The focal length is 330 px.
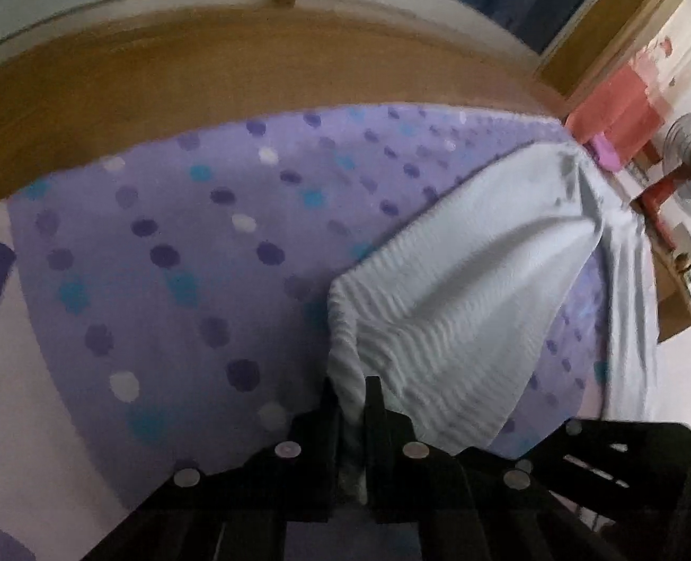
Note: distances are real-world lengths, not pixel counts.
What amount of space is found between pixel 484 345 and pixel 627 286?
31.4 centimetres

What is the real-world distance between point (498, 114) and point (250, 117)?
0.381 meters

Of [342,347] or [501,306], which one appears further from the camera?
[501,306]

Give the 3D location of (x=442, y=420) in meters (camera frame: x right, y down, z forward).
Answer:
(0.044, 0.063, 0.133)

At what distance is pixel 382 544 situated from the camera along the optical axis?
0.095 metres

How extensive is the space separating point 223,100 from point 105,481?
17.8 cm

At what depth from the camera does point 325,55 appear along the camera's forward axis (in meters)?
0.160

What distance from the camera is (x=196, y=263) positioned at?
12.5 centimetres

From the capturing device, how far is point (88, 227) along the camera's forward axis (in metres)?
0.106

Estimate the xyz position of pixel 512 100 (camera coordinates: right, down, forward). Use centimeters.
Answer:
(24.1, -26.9, 37.9)

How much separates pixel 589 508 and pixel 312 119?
0.257 metres

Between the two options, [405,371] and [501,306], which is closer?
[405,371]

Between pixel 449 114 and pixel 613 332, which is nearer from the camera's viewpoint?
pixel 613 332

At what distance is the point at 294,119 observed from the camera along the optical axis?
0.611 feet

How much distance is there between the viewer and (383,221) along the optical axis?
180 millimetres

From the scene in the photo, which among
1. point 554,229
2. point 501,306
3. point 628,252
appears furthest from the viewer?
point 628,252

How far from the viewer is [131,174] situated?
4.91 inches

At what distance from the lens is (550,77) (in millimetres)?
562

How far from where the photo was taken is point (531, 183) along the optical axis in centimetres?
30.4

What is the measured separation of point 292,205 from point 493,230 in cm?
15.6

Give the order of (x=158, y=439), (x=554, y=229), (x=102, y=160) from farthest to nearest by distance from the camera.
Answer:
(x=554, y=229), (x=102, y=160), (x=158, y=439)

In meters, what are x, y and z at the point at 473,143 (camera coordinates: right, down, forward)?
(0.127, -0.140, 0.289)

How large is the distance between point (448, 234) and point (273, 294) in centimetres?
12.0
